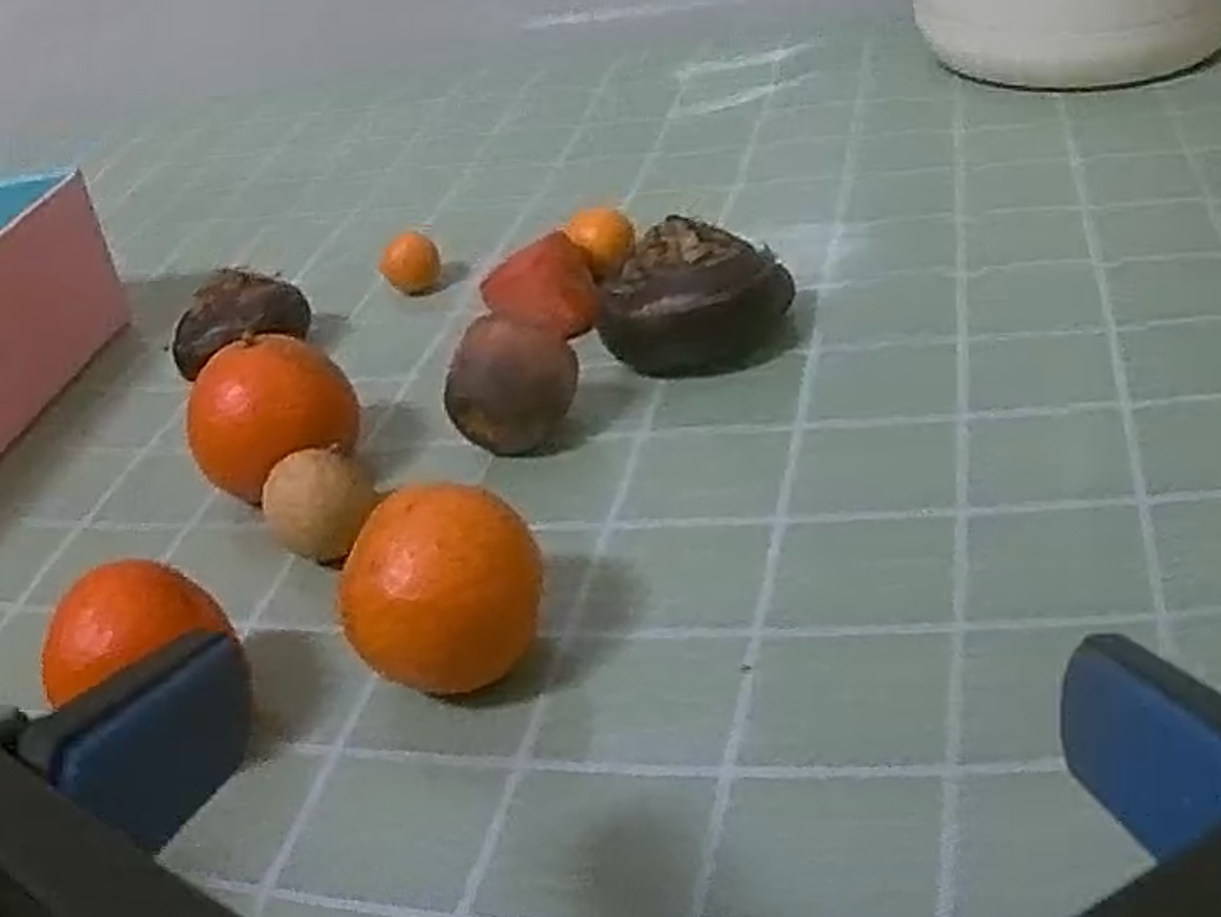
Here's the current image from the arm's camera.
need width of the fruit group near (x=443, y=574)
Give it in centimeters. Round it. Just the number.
4
